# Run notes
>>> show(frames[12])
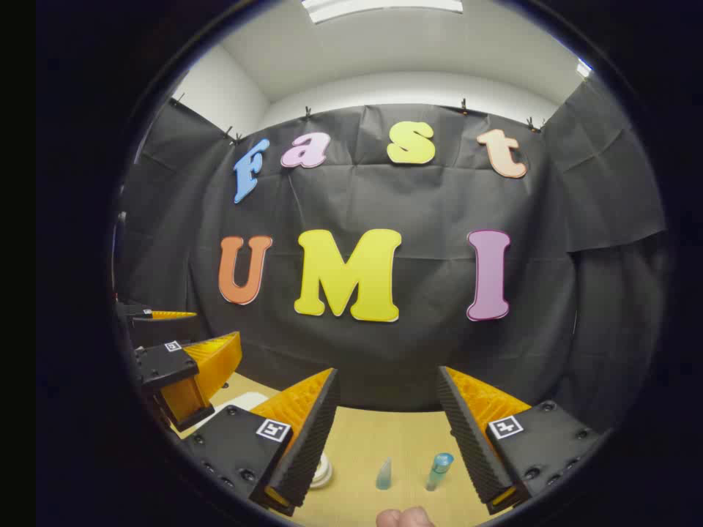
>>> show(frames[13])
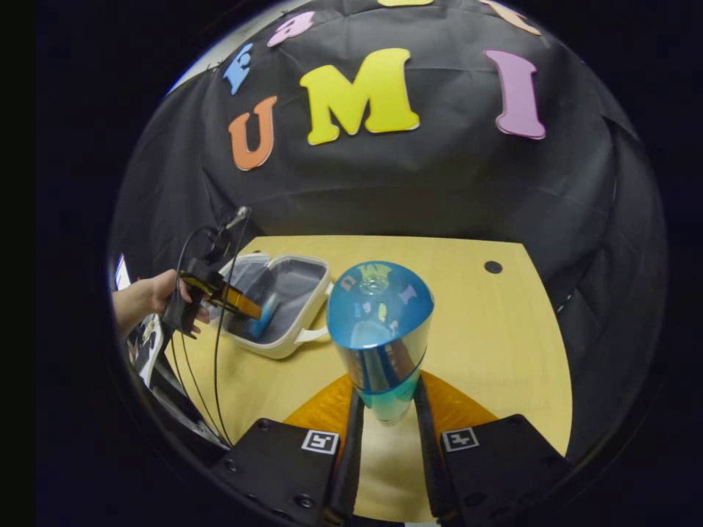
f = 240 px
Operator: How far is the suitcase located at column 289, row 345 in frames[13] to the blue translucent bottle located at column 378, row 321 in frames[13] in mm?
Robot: 423
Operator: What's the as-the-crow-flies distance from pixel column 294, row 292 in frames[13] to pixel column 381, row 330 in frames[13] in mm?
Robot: 571
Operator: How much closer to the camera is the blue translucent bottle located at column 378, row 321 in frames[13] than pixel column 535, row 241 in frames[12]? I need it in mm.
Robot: 641
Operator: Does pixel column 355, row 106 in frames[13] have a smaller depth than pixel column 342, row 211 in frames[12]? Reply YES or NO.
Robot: YES
